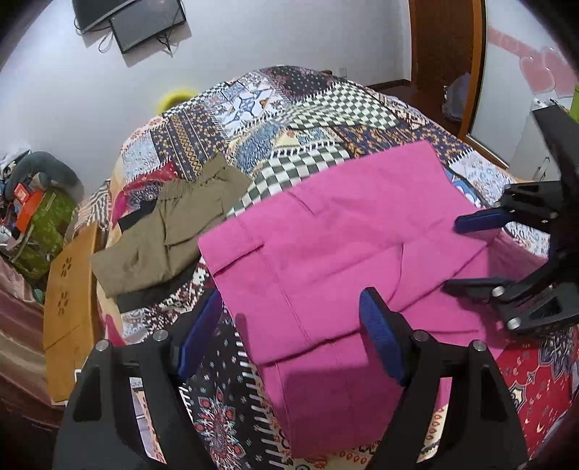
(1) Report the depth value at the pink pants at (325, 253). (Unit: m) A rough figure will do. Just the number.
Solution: 0.17
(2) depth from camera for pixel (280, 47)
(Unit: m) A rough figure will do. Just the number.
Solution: 1.11
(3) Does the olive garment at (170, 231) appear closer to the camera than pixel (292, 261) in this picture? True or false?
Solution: False
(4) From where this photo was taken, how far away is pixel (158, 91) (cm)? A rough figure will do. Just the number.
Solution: 95
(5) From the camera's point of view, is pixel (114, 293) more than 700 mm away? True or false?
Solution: False
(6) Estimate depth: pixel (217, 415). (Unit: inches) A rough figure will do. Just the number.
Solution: 6
